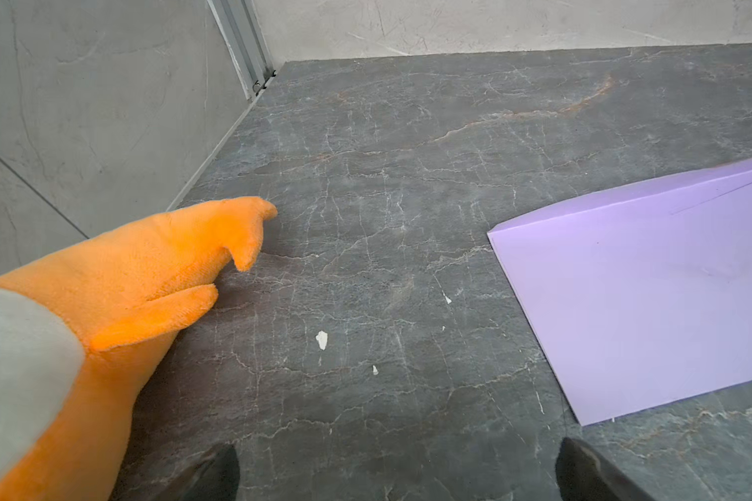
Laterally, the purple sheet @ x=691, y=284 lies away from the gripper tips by 6.1 in to the right.
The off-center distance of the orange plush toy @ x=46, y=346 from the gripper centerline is 5.0 in to the left.
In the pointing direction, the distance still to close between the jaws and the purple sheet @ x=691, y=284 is 3.6 in.
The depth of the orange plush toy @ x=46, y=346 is 4.7 in.
